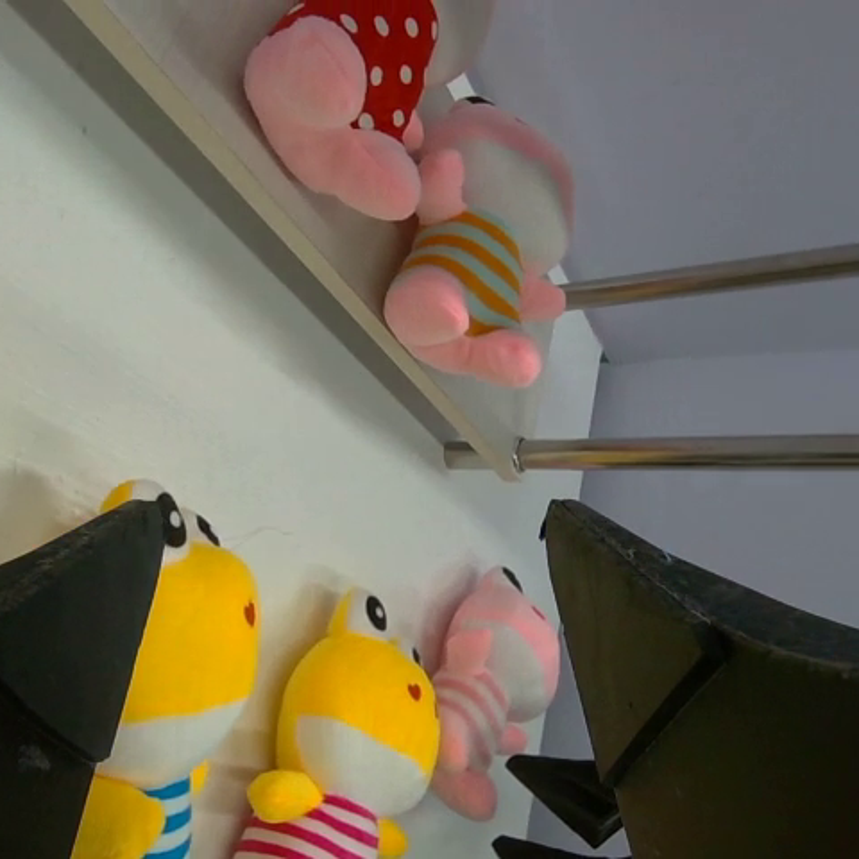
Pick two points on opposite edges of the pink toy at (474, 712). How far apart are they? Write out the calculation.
True size ≈ 16.2 cm
Endpoints: (436, 791), (530, 602)
Apparent size = sqrt((530 - 436)^2 + (791 - 602)^2) = 211 px
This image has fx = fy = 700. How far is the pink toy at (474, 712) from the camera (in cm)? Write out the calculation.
Depth = focal length * true size / apparent size = 700 * 16.2 / 211 = 53.7 cm
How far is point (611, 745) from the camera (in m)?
0.112
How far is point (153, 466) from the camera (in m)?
0.352
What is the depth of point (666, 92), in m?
0.625
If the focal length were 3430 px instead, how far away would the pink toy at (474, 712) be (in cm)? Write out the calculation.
Depth = focal length * true size / apparent size = 3430 * 16.2 / 211 = 263.3 cm
